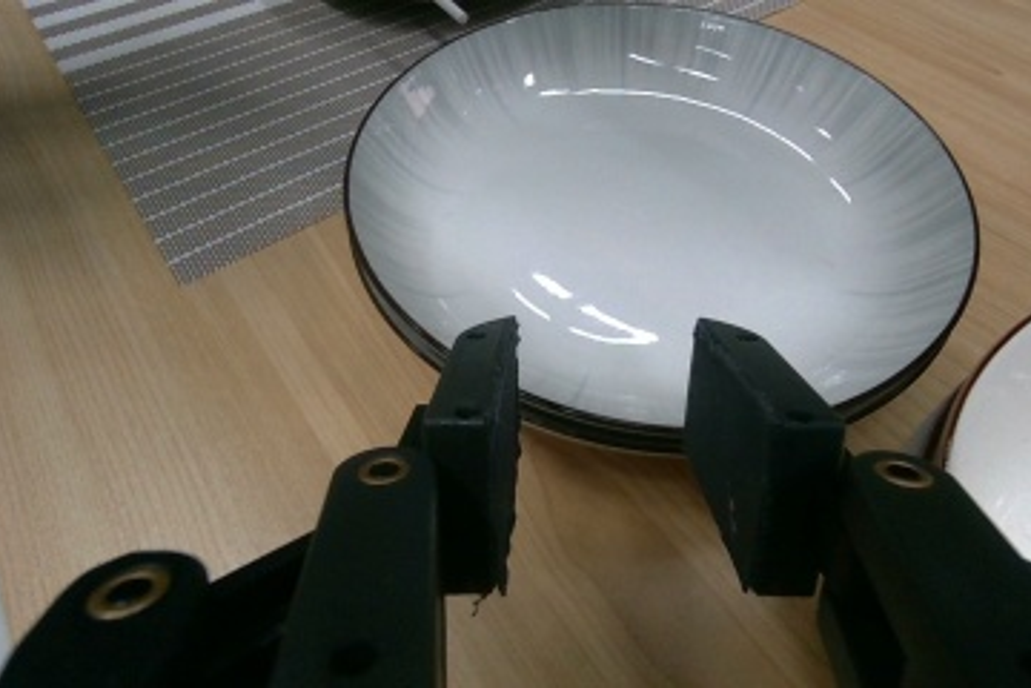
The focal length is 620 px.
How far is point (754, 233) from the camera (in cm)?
20.4
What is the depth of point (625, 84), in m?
0.24
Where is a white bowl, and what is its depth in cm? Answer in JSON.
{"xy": [634, 167], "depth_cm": 22.2}
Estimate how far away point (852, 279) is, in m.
0.18
